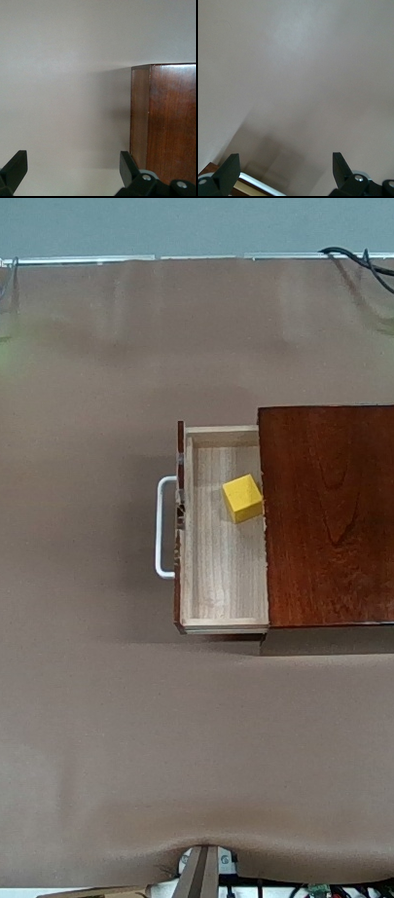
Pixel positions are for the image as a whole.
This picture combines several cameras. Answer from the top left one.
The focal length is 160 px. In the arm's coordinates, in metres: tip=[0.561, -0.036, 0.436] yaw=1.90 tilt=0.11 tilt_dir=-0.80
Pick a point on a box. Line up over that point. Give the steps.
Box: pixel (180, 122)
Where the gripper would land: (91, 100)
Offset right in the image ≈ 0.219 m
Offset up in the image ≈ -0.025 m
Image right, in the arm's axes = (cos(yaw), sin(yaw)) = (cos(1.90), sin(1.90)) = (-0.323, 0.946)
Image up, in the arm's axes = (-sin(yaw), cos(yaw)) = (-0.946, -0.323)
Move = offset right × image right + offset up × image up = 0.219 × (-0.323, 0.946) + (-0.025) × (-0.946, -0.323) = (-0.047, 0.215) m
Target = tip + move = (0.561, -0.036) + (-0.047, 0.215) = (0.514, 0.179) m
Length of the move = √((-0.047)² + 0.215²) = 0.220 m
Lined up to begin with (within 0.02 m)? 0.220 ≥ 0.02, so no
